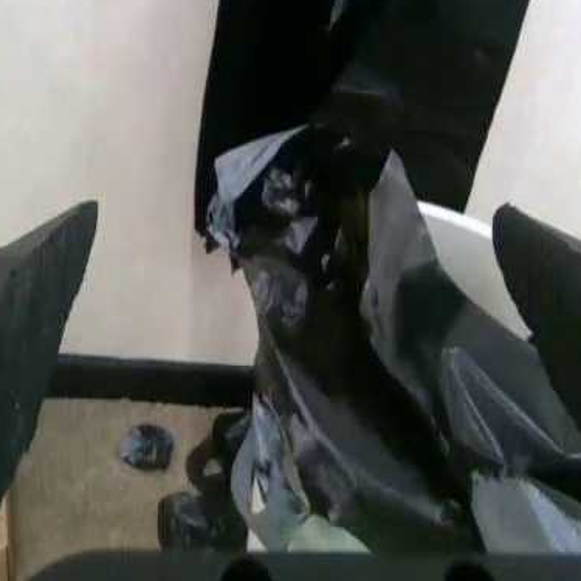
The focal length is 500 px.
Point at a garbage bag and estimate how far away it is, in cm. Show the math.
Position in the image: (412, 31)
Edge pixels: (218, 20), (508, 60)
Apparent size = sqrt((508 - 218)^2 + (60 - 20)^2) = 293 px
Actual size: about 29.5 cm
Depth = focal length * actual size / apparent size = 500 * 29.5 / 293 = 50.3 cm
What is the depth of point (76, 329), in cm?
60.8
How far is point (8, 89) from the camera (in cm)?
49.6
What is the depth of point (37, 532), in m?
0.513
